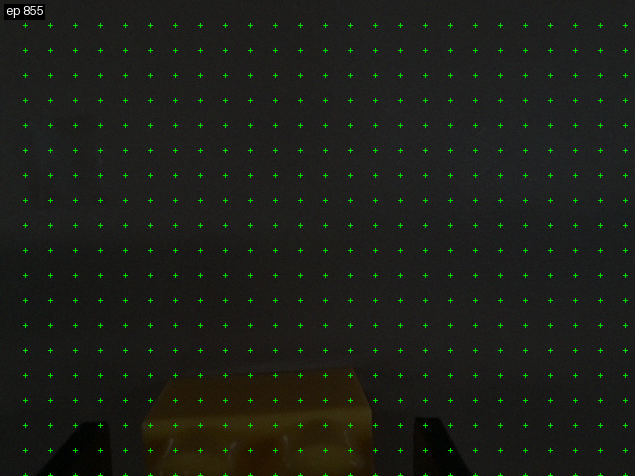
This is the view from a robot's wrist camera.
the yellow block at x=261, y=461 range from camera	5.6 in
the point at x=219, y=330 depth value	6.9 in
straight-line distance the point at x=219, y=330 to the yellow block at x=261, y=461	1.9 in
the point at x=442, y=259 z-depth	7.2 in
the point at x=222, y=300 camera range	6.9 in
